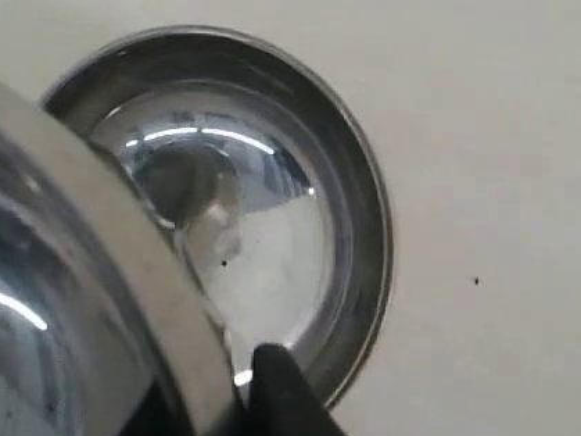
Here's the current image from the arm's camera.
> What depth does the camera see point (250, 274) at in m?
0.261
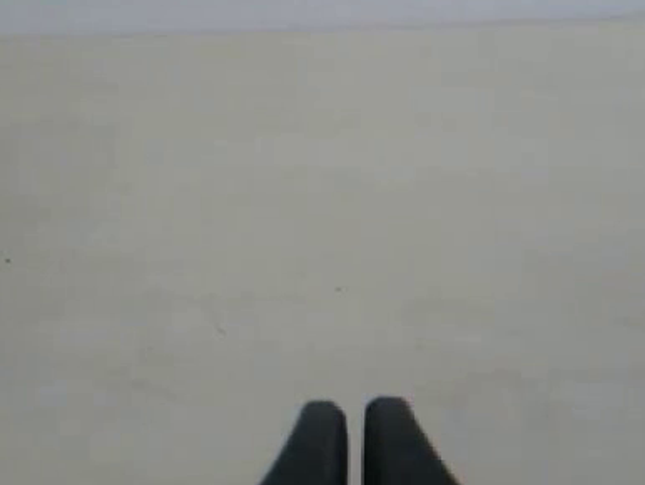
> What depth does the camera see point (365, 64) at in m?
0.618
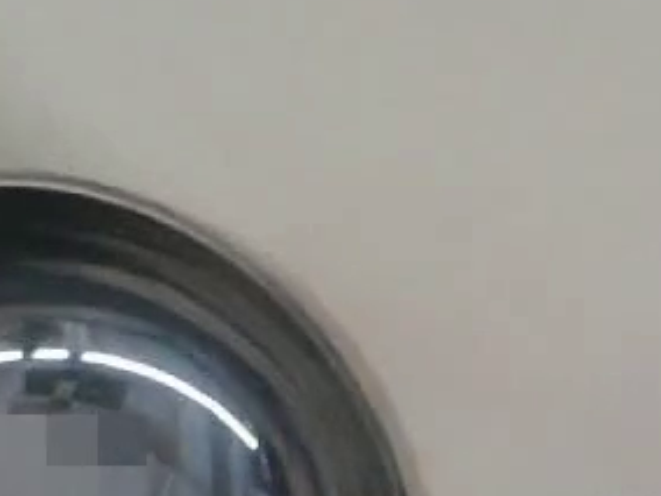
> What depth does the camera see point (103, 490) at in m?
0.234
